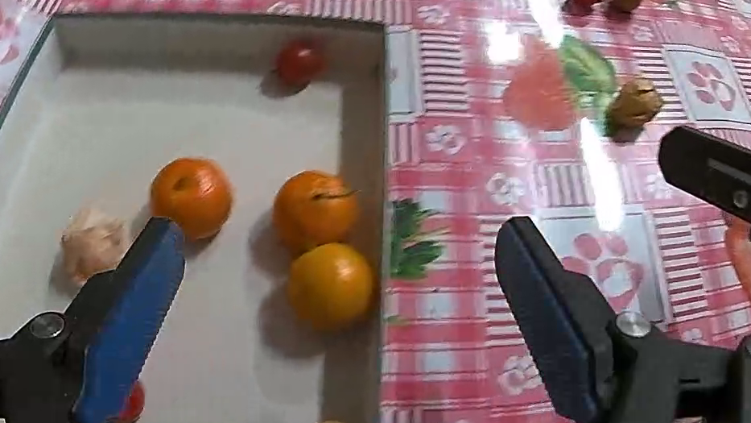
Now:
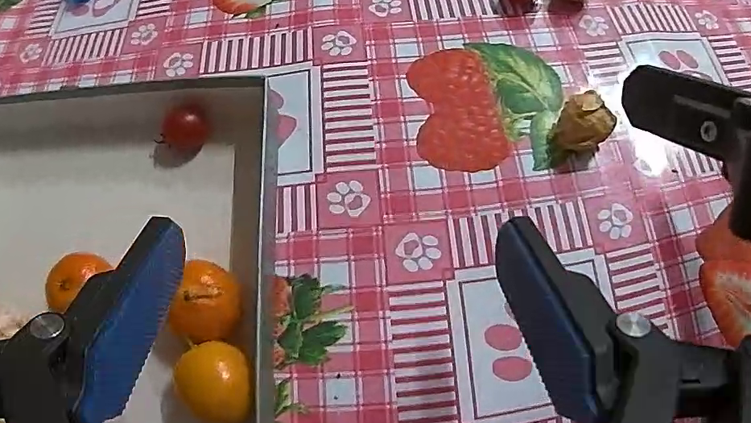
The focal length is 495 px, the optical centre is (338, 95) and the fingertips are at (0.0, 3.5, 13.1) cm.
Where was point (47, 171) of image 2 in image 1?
[143, 89]
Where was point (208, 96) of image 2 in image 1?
[327, 35]
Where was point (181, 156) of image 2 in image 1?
[289, 88]
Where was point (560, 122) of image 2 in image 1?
[617, 100]
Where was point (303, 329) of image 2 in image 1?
[404, 246]
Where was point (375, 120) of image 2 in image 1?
[466, 79]
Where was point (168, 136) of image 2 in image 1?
[281, 67]
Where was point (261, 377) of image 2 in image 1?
[384, 279]
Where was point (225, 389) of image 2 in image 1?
[346, 287]
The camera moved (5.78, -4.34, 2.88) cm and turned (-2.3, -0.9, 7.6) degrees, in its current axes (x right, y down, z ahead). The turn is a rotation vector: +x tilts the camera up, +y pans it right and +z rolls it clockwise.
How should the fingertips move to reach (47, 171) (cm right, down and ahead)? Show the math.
In image 1: (143, 89)
Lens distortion: too large to triangulate
Depth ≈ 24.9 cm
Right of the camera ≈ -16.8 cm
Down from the camera ≈ 4.4 cm
Offset = (right, down, depth) − fingertips = (-16.8, 4.4, 24.9) − (0.0, 3.5, 13.1) = (-16.8, 0.9, 11.8) cm
Would the fingertips close on that exact spot? no
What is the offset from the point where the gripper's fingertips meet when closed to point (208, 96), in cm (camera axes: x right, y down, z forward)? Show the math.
In image 1: (327, 35)
Lens distortion: small
Without the rotation = (327, 35) rotated by (2.3, 0.9, -7.6) degrees = (326, 16)
Disparity in x = 326 − 208 = 118 px
Pixels from centre = 326 − 338 = -12 px
Depth = (focal length × move right − pixels from centre × move ahead) / disparity = (495 × 5.78 − (-12) × 2.88) / 118 = (2861.1 − (-34.56)) / 118 = 2895.66 / 118 = 24.5 cm
Right of the camera ≈ -6.6 cm
Down from the camera ≈ 0.0 cm
Offset = (right, down, depth) − fingertips = (-6.6, 0.0, 24.5) − (0.0, 3.5, 13.1) = (-6.6, -3.5, 11.4) cm
Would the fingertips close on that exact spot? no
